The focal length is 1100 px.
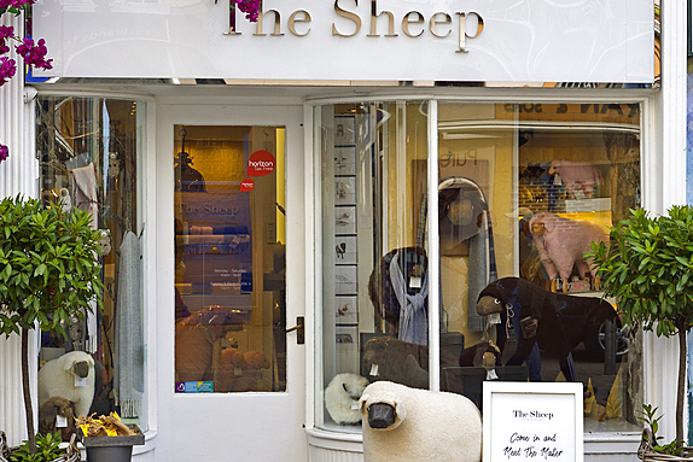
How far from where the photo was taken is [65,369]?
6.92m

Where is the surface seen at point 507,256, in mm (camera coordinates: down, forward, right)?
(163, 7144, 1048)

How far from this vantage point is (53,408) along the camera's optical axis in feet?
22.5

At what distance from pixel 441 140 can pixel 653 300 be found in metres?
1.65

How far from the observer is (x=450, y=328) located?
7131 mm

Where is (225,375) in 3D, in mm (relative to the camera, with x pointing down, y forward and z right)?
(985, 7580, -827)

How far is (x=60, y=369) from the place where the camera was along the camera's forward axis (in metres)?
6.91

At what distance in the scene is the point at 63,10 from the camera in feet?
21.5

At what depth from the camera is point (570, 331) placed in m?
7.16

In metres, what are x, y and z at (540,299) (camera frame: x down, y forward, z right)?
(0.44, 7.15, 1.26)

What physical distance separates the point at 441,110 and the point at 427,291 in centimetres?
117

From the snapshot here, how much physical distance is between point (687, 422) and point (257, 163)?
129 inches

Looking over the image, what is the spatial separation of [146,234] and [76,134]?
86cm

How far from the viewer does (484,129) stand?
7063 millimetres

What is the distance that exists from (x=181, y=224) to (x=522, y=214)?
2.31m

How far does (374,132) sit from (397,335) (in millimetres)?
1337

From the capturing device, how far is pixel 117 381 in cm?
714

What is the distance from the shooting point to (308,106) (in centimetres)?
741
